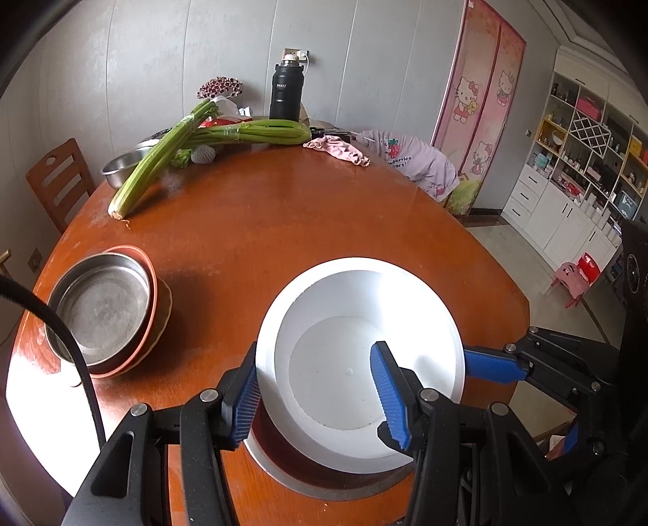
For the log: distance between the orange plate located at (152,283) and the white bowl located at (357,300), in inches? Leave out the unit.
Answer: 7.8
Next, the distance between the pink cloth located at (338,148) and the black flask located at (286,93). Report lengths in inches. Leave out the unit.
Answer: 10.7
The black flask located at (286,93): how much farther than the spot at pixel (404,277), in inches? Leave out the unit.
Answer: 18.5
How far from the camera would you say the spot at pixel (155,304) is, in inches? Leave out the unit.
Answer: 7.6
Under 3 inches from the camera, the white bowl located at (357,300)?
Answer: No.
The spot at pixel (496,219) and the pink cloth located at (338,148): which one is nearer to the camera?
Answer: pink cloth located at (338,148)
